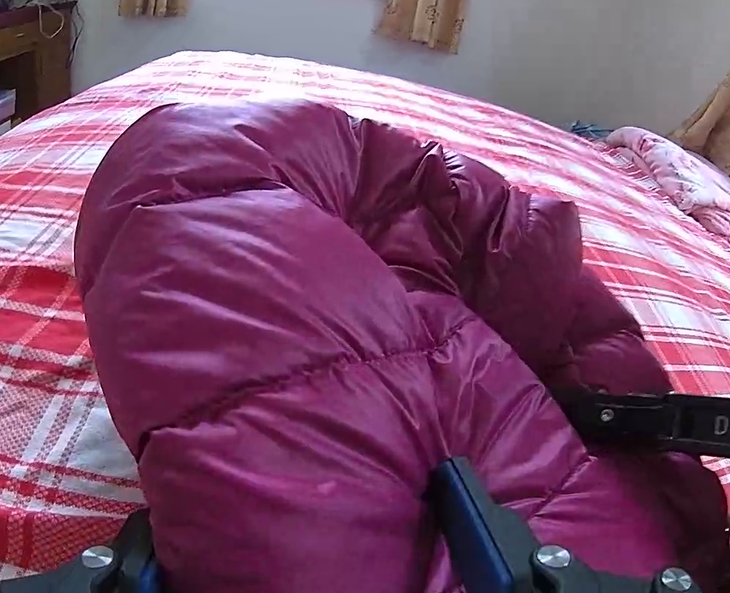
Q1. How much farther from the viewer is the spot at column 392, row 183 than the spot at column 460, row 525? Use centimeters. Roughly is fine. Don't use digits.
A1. Nine centimetres.

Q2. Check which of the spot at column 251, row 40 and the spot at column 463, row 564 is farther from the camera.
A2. The spot at column 251, row 40.

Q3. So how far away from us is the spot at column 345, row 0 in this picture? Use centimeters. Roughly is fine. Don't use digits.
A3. One hundred eighty centimetres.

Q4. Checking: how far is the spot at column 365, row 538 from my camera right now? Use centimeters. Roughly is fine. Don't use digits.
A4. Nine centimetres.

